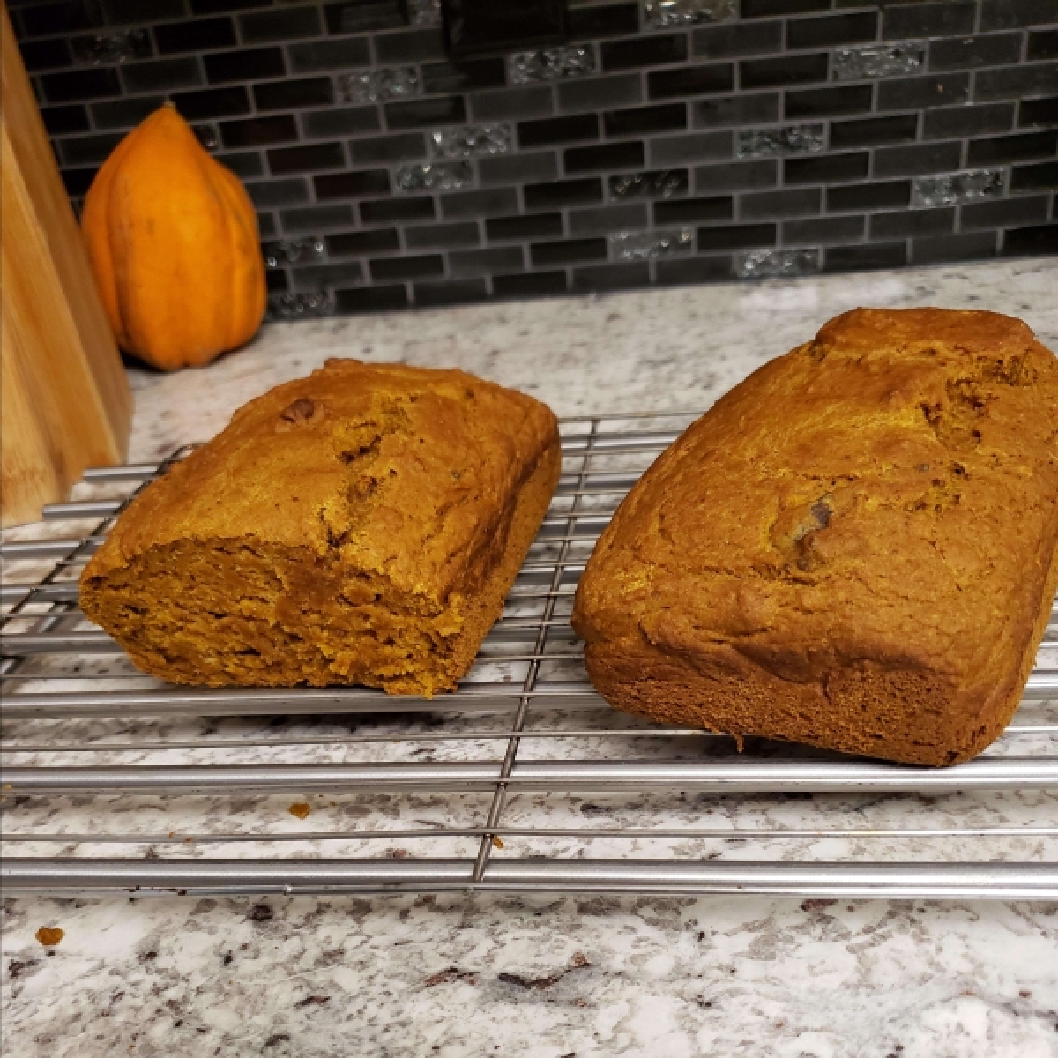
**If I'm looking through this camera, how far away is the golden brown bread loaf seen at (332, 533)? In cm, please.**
49.8

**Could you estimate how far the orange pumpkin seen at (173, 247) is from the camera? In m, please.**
0.705

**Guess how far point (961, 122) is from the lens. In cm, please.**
71.1

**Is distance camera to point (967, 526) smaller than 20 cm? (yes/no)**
no

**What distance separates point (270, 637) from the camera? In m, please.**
0.511

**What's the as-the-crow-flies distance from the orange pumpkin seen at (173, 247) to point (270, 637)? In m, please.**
0.256

